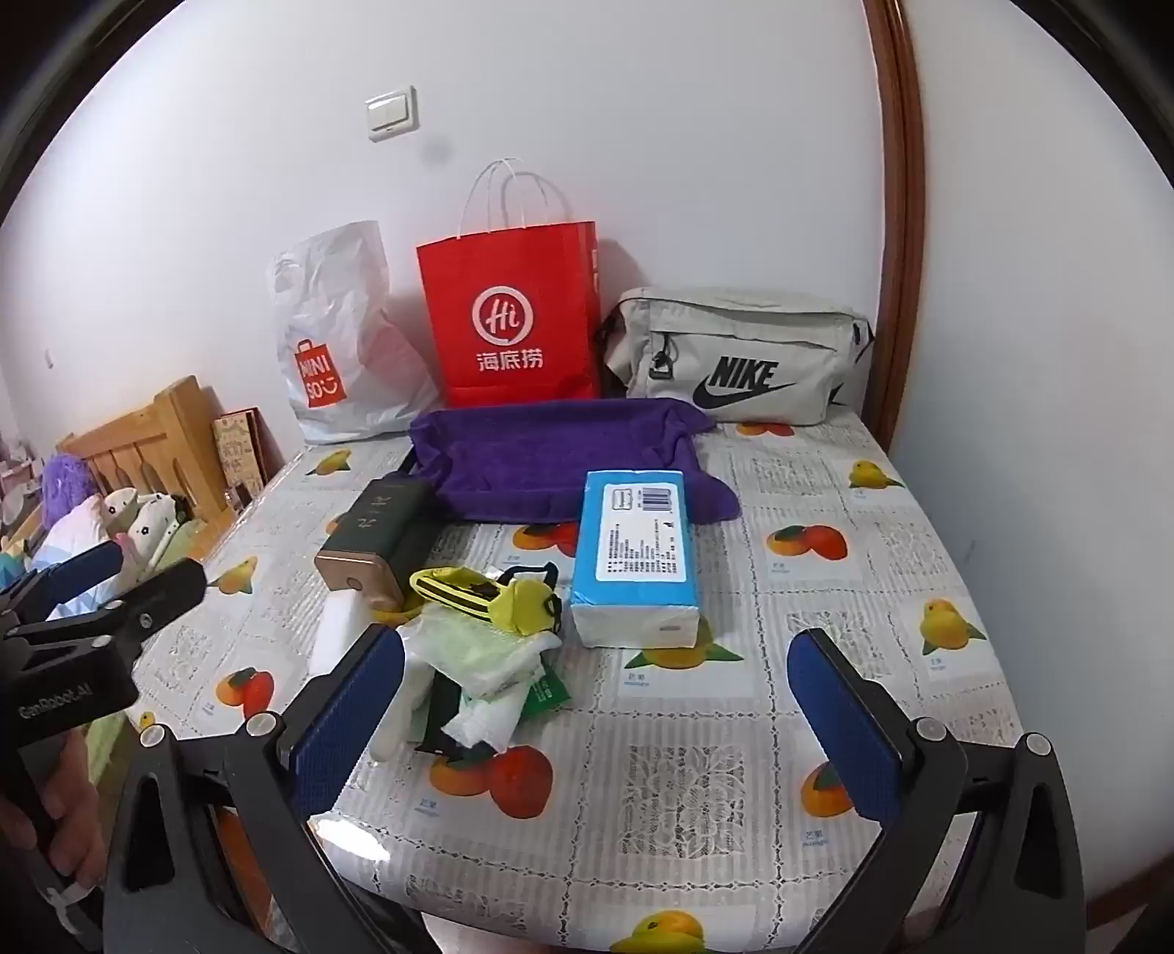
| true width of the blue tissue pack near (633, 584) | 0.087 m |
| the purple towel near (511, 461) camera distance | 0.548 m |
| more remote of the red paper bag near (511, 299) and the blue tissue pack near (633, 584) | the red paper bag |
